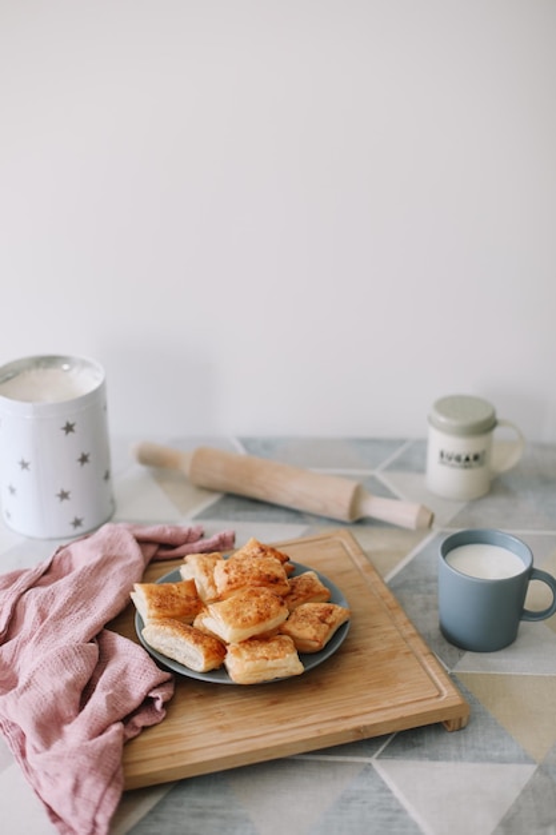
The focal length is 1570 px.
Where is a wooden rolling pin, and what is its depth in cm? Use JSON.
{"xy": [282, 484], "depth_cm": 182.4}
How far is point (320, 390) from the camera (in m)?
1.992
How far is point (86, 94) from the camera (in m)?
1.824
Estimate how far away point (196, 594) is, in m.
1.575
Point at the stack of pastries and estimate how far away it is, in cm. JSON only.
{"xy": [240, 615], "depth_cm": 148.6}
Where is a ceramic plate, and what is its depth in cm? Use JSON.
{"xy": [220, 672], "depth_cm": 148.1}
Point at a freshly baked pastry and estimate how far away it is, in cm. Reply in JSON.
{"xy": [243, 615], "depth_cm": 148.5}
